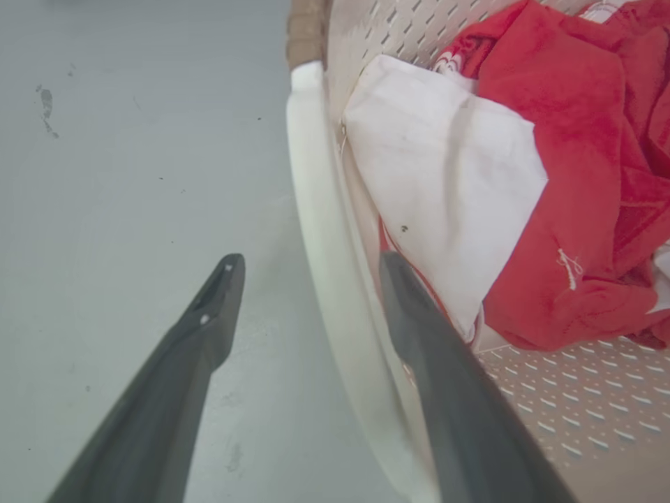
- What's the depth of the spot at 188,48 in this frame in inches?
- Approx. 10.2in.
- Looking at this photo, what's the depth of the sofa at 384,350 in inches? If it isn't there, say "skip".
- skip
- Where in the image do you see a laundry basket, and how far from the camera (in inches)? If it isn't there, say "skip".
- 644,398, 6.9in
